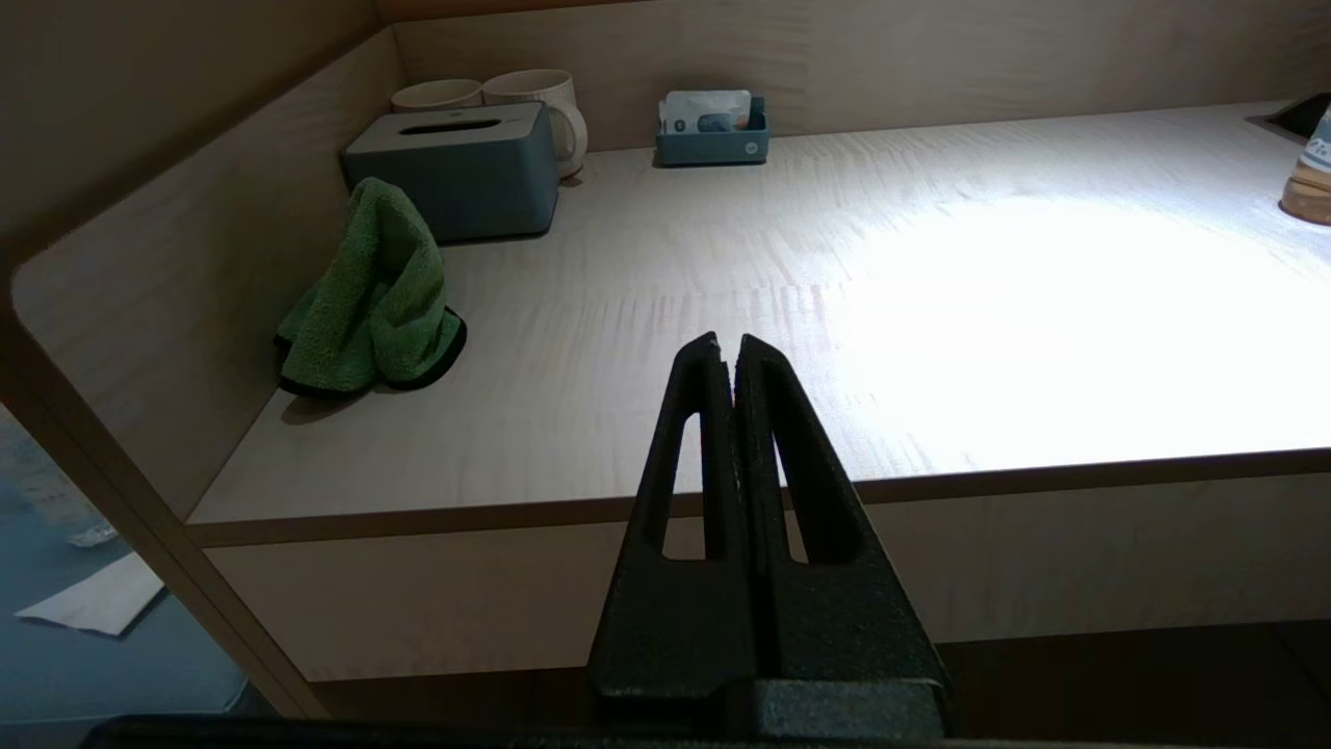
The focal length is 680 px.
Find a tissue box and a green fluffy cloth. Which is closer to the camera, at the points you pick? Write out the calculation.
Tissue box: pixel (464, 157), depth ~ 55.0 cm
Green fluffy cloth: pixel (371, 329), depth ~ 43.6 cm
Comparison: 43.6 < 55.0
Closer: green fluffy cloth
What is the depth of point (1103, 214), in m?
0.566
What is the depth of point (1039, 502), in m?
0.363
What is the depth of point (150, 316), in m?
0.347
